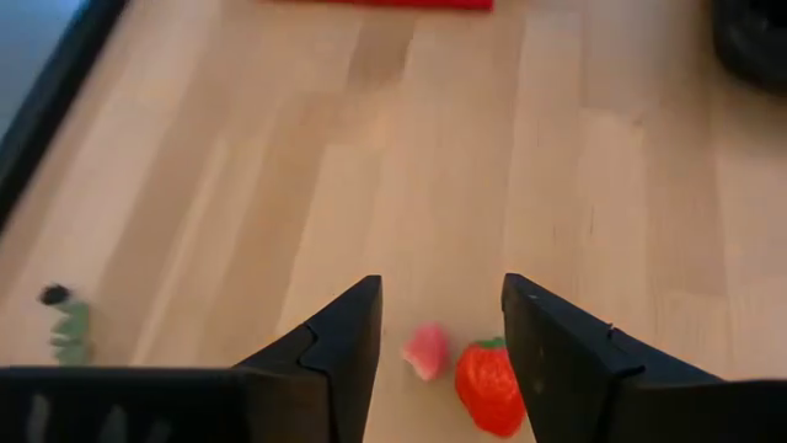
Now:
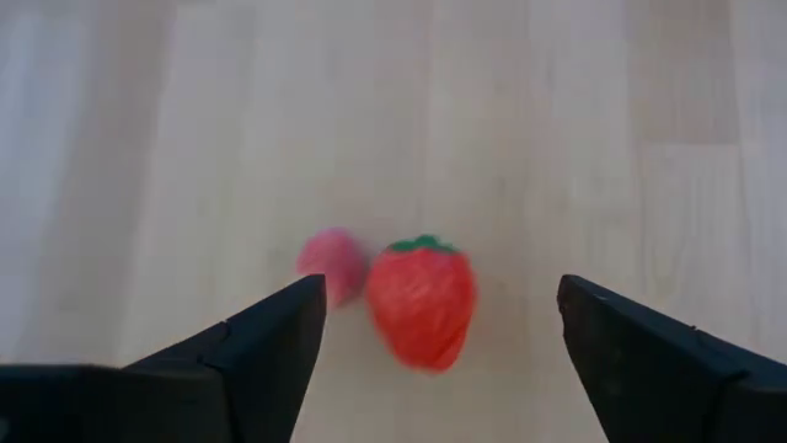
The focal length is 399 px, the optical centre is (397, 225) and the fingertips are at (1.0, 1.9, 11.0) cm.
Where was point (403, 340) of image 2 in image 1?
[480, 413]
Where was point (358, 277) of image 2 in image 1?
[450, 362]
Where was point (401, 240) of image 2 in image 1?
[482, 338]
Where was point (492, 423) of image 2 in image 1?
out of view
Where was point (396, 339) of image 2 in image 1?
[475, 411]
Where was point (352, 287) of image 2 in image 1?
[445, 369]
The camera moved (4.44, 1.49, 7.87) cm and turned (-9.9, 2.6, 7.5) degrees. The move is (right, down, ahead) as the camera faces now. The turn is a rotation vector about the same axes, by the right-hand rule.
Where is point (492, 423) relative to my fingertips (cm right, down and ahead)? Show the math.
Match in image 1: out of view, so can't triangulate
Depth ~ 17.3 cm
Right of the camera = (x - centre x) * depth / focal length = (492 - 397) * 17.3 / 399 = 4.1 cm
Down from the camera = (y - centre y) * depth / focal length = (423 - 225) * 17.3 / 399 = 8.6 cm
Offset = (right, down, depth) - fingertips = (4.1, 8.6, 17.3) - (1.0, 1.9, 11.0) = (3.1, 6.7, 6.3) cm
Would closing now pinch that exact spot? no
